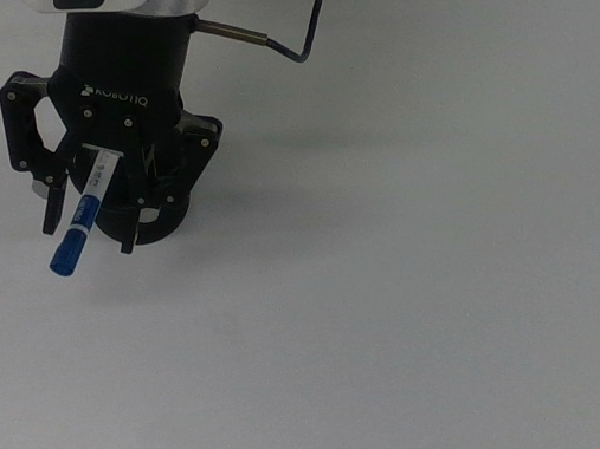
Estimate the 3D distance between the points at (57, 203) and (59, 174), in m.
0.024
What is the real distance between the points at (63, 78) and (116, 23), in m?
0.068
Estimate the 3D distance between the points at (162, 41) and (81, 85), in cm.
6.8
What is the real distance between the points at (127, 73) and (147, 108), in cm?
4.2
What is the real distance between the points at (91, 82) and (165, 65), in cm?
4.3
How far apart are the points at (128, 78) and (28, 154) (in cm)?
9.9
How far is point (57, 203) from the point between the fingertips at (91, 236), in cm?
3.6
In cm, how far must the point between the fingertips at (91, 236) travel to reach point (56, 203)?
3.7
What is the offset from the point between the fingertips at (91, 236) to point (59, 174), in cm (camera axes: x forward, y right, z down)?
-3.1, -1.5, -4.4
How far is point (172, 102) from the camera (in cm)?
64.3
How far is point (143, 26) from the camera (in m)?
0.599
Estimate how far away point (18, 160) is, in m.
0.664
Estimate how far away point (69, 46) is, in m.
0.618
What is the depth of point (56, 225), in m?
0.691
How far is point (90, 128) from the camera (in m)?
0.652
